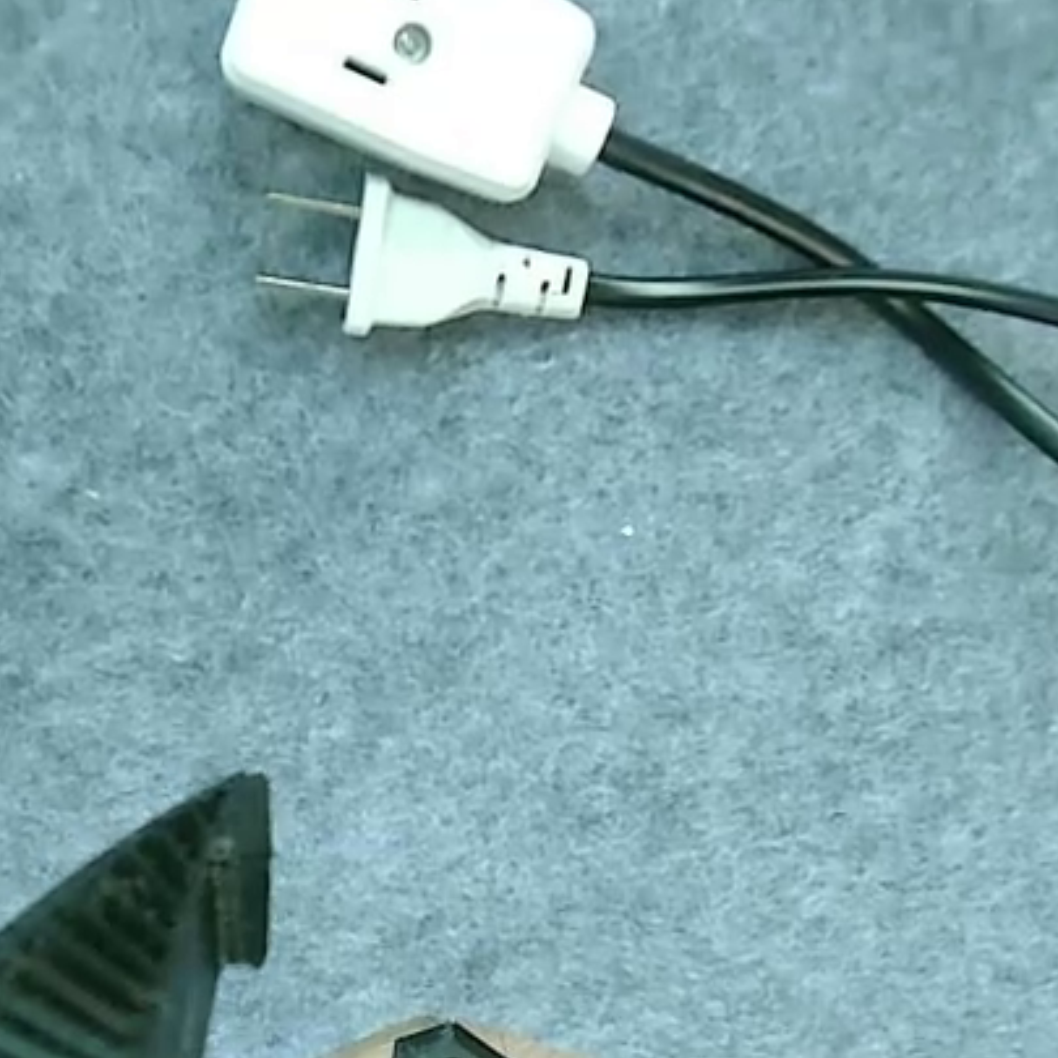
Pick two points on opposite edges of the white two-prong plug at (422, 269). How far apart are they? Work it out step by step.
Real size ≈ 1.9 cm
Edge pixels: (417, 200), (427, 325)
Size in pixels = √((427 − 417)² + (325 − 200)²) = 125 px
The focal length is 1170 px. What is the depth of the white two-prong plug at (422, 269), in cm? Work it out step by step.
Depth = focal length × real size ÷ size in pixels = 1170 × 1.9 ÷ 125 = 17.8 cm
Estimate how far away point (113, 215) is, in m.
0.192
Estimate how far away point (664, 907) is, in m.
0.231
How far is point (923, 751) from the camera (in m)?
0.221
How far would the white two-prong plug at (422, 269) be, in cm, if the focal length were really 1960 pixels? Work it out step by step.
Depth = focal length × real size ÷ size in pixels = 1960 × 1.9 ÷ 125 = 29.8 cm
